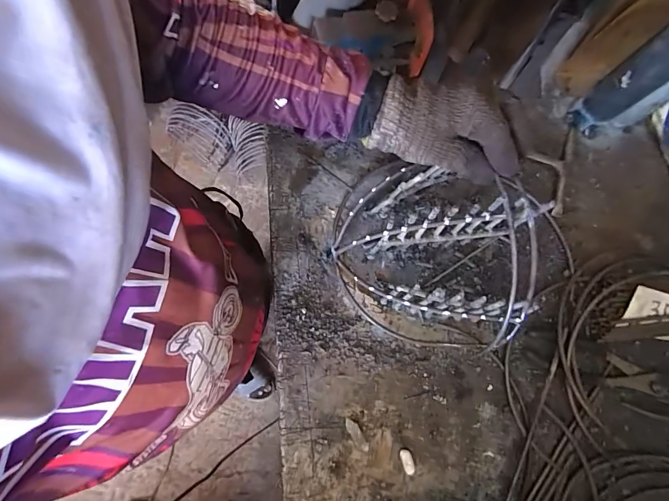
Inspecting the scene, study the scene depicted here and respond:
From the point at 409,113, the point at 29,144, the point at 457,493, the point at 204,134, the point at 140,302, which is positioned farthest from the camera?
the point at 204,134

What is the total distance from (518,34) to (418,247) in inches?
32.43

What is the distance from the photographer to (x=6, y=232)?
148mm

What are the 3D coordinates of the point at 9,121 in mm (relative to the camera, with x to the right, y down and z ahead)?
(-121, -48, 138)

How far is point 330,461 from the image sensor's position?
377 millimetres

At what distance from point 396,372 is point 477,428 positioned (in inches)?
4.30

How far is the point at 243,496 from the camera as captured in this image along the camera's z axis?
1109 millimetres

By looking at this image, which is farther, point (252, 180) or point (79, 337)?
point (252, 180)

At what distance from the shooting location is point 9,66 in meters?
0.14

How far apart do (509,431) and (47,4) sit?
49.8 cm

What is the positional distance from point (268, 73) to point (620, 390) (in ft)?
1.66

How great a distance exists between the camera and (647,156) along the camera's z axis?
0.49 meters

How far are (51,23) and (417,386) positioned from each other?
41.1 cm

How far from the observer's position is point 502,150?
342 mm

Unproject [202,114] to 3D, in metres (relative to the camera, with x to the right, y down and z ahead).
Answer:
(-0.471, -0.480, 1.312)

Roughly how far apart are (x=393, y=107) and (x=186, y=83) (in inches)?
7.13

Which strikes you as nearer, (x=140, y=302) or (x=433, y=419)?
(x=140, y=302)

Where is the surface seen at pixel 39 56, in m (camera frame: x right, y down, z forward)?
(-0.112, -0.074, 0.142)

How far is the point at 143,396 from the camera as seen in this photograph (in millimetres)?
256

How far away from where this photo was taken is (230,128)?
4.358 ft

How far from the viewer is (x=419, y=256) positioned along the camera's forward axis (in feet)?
1.43

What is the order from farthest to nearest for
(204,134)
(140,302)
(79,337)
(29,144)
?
1. (204,134)
2. (140,302)
3. (79,337)
4. (29,144)

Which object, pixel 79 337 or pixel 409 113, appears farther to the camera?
pixel 409 113
